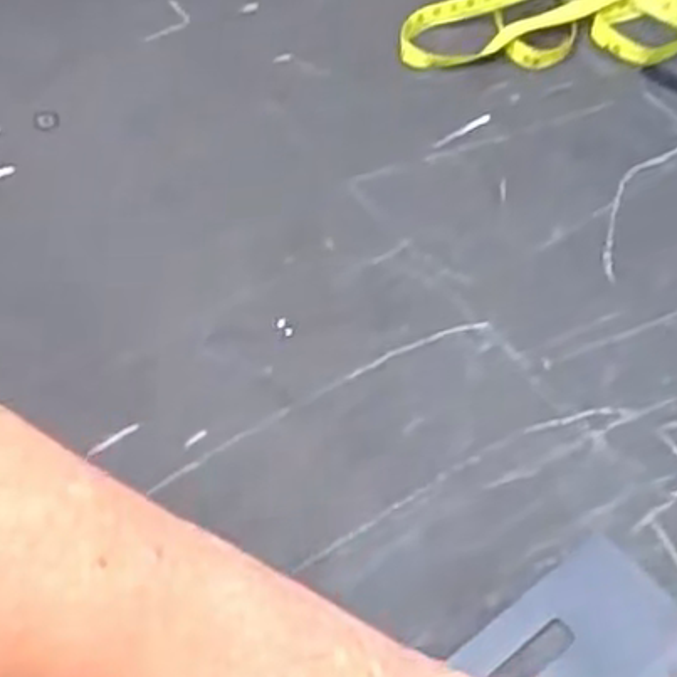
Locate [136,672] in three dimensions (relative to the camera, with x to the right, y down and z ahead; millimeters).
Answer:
(-41, 67, 235)

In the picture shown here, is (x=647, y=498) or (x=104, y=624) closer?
(x=104, y=624)

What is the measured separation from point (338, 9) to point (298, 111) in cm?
8.4

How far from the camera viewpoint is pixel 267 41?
2.158 ft

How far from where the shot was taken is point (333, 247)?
1.844 feet

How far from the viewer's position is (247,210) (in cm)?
59.2

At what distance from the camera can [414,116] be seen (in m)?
0.621

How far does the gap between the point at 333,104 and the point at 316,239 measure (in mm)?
105

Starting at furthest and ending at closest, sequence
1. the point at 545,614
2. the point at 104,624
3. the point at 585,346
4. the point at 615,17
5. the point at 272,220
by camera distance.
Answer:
the point at 615,17
the point at 272,220
the point at 585,346
the point at 545,614
the point at 104,624

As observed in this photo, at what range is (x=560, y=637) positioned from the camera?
43.6 cm

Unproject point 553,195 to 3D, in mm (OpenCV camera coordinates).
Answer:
(109, -72, 583)

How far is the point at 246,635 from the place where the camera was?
0.828 ft

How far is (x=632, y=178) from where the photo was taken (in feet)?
1.934

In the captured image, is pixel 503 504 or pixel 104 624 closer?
pixel 104 624

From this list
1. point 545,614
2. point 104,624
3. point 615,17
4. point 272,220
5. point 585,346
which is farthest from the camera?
point 615,17

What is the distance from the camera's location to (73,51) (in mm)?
653

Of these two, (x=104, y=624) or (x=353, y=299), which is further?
(x=353, y=299)

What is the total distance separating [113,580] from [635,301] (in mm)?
361

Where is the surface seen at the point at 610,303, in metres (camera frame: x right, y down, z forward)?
(0.127, -0.017, 0.541)

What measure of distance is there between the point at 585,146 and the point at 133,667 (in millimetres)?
437

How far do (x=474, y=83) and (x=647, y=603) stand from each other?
1.023ft

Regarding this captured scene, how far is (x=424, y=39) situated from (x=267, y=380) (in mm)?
247

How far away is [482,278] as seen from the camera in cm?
55.4
